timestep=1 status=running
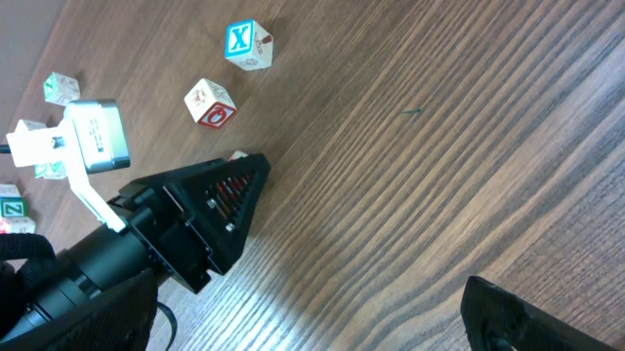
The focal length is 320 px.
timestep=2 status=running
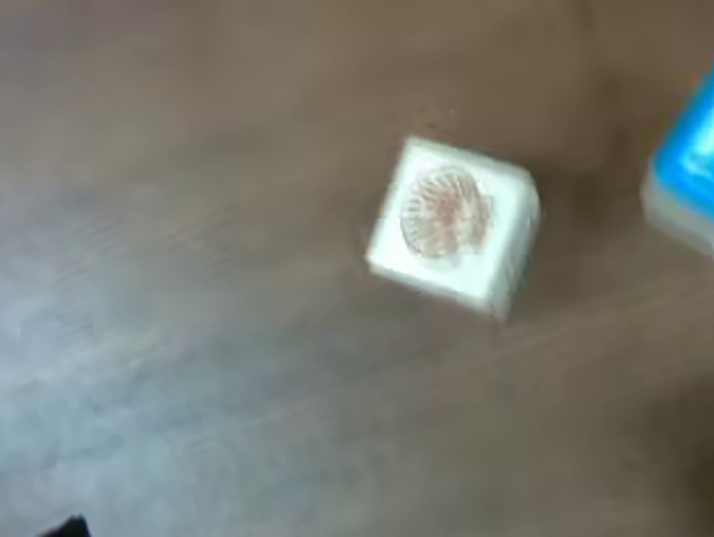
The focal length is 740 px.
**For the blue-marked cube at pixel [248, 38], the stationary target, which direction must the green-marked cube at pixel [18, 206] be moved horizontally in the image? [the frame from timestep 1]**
right

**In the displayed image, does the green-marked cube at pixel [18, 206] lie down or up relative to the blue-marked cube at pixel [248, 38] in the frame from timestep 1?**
down

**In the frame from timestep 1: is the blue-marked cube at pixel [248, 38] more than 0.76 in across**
yes

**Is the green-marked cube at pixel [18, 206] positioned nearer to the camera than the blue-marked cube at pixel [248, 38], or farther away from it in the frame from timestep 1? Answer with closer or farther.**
farther

